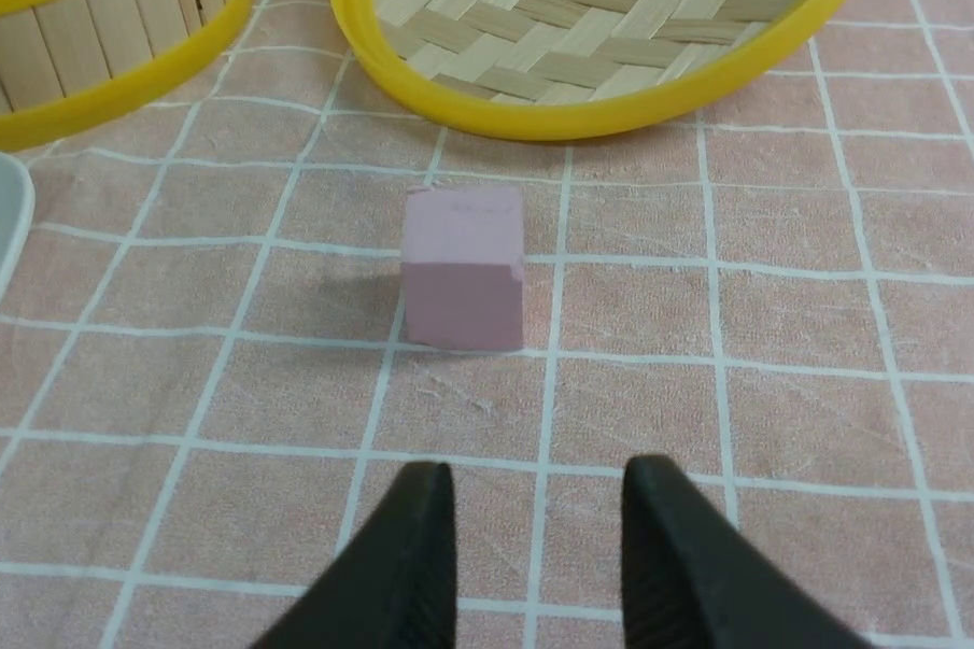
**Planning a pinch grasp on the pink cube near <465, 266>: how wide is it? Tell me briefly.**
Probably around 3.4 centimeters.

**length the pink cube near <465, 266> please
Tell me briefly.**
Somewhere around 4.7 centimeters.

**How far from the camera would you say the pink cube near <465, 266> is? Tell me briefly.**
Roughly 26.5 centimeters.

